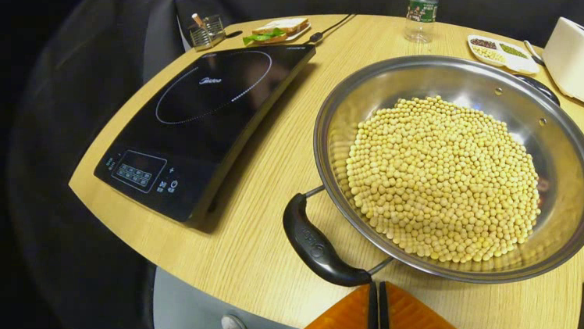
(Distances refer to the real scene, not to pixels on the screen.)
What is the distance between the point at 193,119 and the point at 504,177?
1.172 feet

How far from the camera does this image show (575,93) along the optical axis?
202 millimetres

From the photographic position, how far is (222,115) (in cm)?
28.7

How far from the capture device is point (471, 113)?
22.9 cm

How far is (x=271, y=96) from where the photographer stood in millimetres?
295

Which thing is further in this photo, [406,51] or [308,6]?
[308,6]

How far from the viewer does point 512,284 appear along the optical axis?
123mm

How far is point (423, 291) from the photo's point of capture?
0.152 meters

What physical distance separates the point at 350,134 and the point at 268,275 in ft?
0.556

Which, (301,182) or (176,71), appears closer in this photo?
(301,182)

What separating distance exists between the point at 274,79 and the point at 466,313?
0.356 m

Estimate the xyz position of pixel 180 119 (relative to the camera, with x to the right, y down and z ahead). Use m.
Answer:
(-0.152, -0.066, 0.305)

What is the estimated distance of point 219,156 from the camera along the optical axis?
245 mm

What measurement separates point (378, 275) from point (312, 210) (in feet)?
0.294

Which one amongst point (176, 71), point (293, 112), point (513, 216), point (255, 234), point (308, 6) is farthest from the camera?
point (308, 6)

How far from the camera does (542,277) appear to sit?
112mm

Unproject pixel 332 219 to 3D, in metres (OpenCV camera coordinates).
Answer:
(0.036, 0.057, 0.218)

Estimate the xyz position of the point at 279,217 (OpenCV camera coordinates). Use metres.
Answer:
(-0.014, 0.057, 0.236)

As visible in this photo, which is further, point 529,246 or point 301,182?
point 301,182

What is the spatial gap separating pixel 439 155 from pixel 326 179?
13.2cm

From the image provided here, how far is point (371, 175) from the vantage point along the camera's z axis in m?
0.216

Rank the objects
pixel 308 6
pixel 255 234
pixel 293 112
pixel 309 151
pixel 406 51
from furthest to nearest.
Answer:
pixel 308 6 → pixel 406 51 → pixel 293 112 → pixel 309 151 → pixel 255 234

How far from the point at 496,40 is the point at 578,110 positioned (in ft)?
0.928
